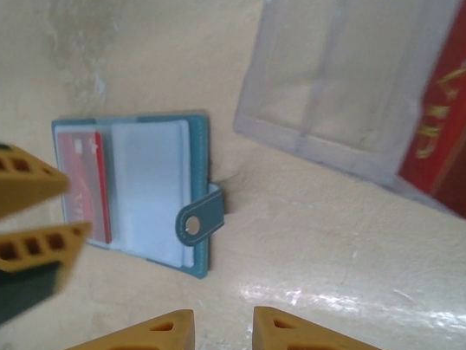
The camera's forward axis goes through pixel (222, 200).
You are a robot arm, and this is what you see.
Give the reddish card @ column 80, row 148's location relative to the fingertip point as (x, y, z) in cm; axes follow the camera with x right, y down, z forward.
(-11.1, -7.5, 17.2)
